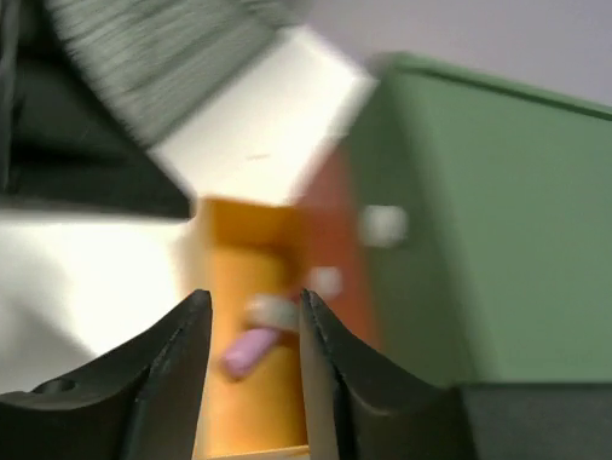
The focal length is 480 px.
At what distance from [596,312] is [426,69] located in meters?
0.147

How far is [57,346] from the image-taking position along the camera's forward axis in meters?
0.319

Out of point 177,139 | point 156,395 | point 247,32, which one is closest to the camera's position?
point 156,395

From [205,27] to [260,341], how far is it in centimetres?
27.0

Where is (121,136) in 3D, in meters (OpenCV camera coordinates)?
(-0.077, -0.039, 0.194)

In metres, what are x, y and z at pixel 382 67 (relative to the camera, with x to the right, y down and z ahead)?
(0.041, -0.088, 0.264)

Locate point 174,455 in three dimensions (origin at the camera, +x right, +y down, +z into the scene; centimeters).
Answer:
(-2.7, 4.6, 9.4)

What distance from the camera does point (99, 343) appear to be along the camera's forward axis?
0.332 m

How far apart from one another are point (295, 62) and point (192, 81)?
177 mm

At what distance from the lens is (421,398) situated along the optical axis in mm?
68

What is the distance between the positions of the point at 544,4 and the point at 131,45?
42.1 centimetres

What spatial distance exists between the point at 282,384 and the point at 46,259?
20.6 centimetres

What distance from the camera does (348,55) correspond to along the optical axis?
0.636 meters

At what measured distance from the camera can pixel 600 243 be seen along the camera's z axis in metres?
0.245

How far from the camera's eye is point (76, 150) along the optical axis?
0.181 metres

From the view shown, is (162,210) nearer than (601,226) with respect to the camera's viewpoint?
Yes

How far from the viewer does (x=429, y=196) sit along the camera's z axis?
8.51 inches

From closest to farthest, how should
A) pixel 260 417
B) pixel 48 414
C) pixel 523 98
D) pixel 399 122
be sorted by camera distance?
pixel 48 414
pixel 399 122
pixel 523 98
pixel 260 417

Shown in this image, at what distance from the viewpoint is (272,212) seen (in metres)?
0.383

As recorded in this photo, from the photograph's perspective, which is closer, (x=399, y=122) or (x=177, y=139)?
(x=399, y=122)

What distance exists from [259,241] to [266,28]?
0.957 ft

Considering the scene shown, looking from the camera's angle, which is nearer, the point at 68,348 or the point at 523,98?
the point at 523,98

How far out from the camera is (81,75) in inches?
7.29
